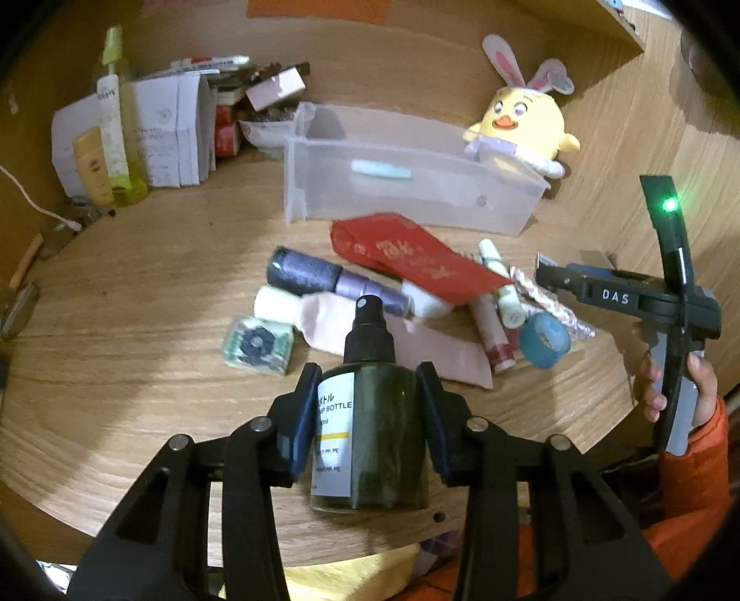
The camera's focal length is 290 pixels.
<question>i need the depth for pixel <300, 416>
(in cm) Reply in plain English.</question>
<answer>Looking through the camera, pixel <300, 416> is about 8cm away.</answer>
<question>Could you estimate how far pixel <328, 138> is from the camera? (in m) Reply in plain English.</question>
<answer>From the viewpoint of this photo, pixel <328, 138> is 0.32m away.</answer>
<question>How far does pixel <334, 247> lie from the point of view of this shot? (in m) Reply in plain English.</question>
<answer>The camera is separated from pixel <334, 247> by 0.21m.</answer>
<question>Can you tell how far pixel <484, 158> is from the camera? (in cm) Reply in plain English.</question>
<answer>Pixel <484, 158> is at a depth of 35cm.</answer>
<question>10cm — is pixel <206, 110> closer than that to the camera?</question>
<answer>No.</answer>
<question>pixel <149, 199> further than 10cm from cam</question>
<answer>Yes.</answer>
